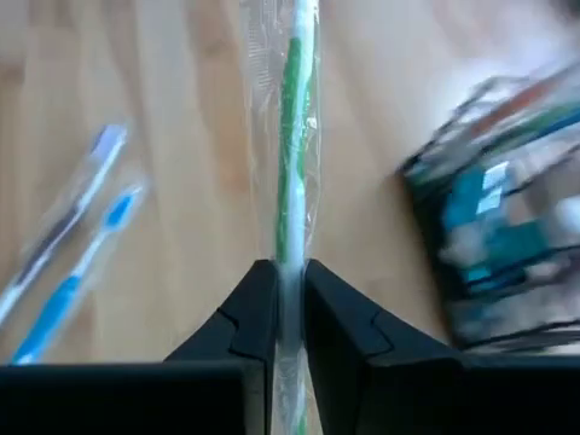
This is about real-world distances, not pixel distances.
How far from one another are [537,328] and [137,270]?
0.262 meters

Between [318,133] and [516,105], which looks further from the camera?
[318,133]

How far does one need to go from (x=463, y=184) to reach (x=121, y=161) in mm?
244

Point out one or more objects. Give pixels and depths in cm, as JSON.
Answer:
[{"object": "wrapped green toothbrush", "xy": [290, 242], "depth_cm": 9.8}]

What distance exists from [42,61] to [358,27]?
0.297 meters

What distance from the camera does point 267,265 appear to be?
102 mm

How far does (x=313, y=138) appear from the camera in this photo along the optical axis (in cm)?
32.5

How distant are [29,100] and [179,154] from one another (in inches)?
4.67

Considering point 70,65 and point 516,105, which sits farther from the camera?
point 70,65

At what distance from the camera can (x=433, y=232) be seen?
303mm

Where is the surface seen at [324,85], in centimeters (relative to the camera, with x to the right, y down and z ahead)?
(3.0, -12.0, 35.8)

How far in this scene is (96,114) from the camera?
286 millimetres

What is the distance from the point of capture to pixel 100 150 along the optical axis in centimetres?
27.1

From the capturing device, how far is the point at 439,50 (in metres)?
0.422

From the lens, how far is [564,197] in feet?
0.802

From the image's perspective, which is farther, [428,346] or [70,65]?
[70,65]

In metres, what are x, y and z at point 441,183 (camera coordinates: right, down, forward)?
(0.112, -0.026, 0.303)

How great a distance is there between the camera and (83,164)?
0.870ft
